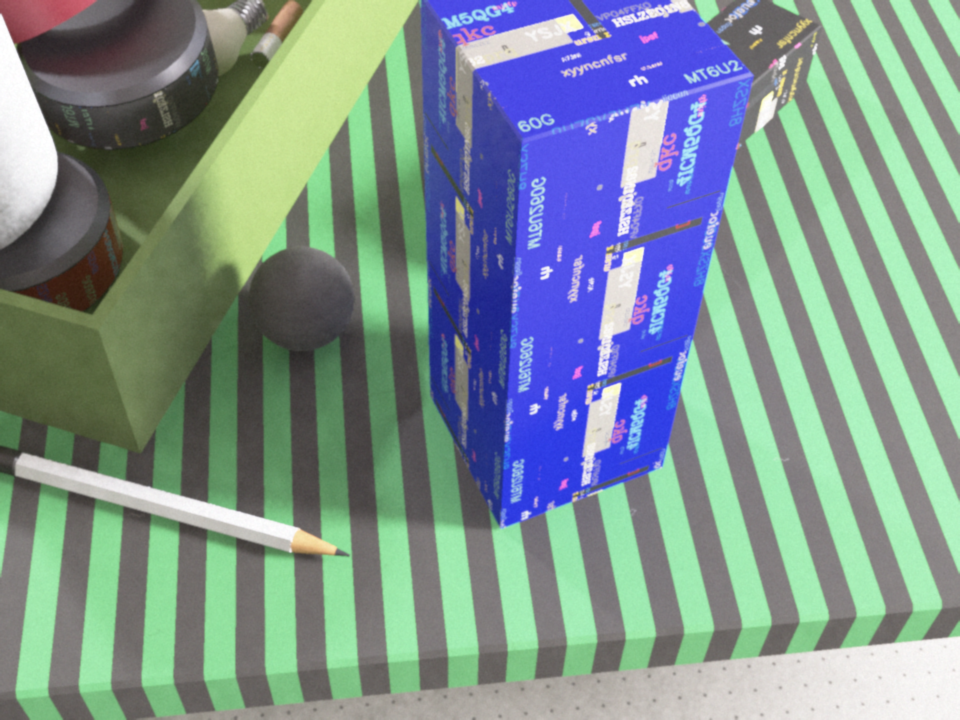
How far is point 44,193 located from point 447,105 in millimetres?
219

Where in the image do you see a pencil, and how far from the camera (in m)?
[163, 503], 0.468 m

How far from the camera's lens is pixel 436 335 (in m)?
0.471

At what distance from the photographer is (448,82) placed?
0.364 m

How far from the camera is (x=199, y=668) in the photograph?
43.8 centimetres

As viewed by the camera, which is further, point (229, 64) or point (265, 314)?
point (229, 64)

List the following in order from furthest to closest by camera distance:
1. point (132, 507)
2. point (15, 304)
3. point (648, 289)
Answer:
point (132, 507), point (15, 304), point (648, 289)

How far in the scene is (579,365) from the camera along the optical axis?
0.413 meters

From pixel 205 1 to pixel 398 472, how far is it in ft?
1.038

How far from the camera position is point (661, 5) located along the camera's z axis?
361 millimetres

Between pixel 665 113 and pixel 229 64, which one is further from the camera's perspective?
pixel 229 64

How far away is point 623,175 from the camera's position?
1.153ft

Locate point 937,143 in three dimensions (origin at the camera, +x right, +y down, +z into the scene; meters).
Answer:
(0.222, -0.105, 0.614)

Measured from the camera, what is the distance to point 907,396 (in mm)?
517

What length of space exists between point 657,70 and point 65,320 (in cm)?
22.3

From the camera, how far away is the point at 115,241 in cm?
53.6

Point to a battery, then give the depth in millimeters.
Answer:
[276, 34], 638 millimeters

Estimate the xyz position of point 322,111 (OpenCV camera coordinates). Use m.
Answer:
(-0.073, -0.115, 0.585)

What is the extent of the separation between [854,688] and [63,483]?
80.9 cm
